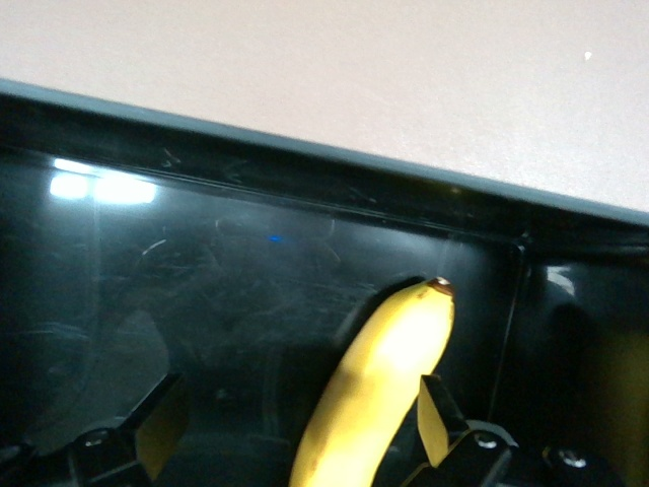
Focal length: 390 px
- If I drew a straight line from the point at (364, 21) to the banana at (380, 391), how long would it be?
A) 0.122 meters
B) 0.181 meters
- B) 0.181 meters
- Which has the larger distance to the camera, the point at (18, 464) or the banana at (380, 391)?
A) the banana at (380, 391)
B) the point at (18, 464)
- A) the banana at (380, 391)
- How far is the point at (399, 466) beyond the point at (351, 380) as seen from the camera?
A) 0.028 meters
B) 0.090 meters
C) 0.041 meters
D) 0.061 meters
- C) 0.041 meters
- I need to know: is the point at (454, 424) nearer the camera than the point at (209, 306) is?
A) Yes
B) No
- A) Yes
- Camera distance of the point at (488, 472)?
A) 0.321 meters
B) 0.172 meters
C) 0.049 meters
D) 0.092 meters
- D) 0.092 meters
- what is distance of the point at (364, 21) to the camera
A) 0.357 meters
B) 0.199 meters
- B) 0.199 meters
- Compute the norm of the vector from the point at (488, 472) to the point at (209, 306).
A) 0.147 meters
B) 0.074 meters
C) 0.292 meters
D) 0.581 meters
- A) 0.147 meters
